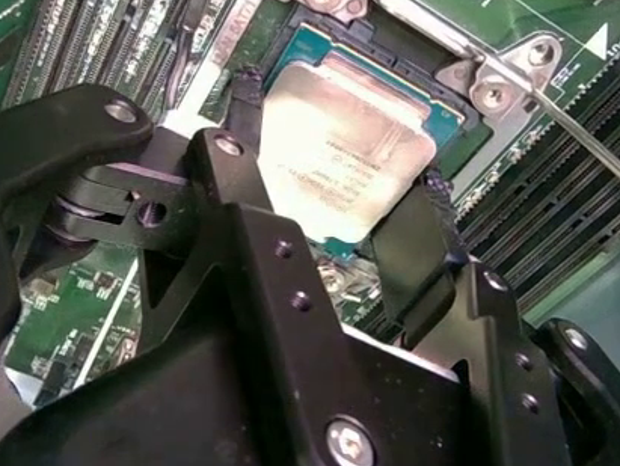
The spot at (113, 109) lies at roughly 0.102 m from the camera.
The spot at (509, 44) lies at roughly 0.136 m from the camera.
The spot at (513, 127) lies at roughly 0.147 m from the camera.
The spot at (549, 131) lies at roughly 0.149 m from the camera.
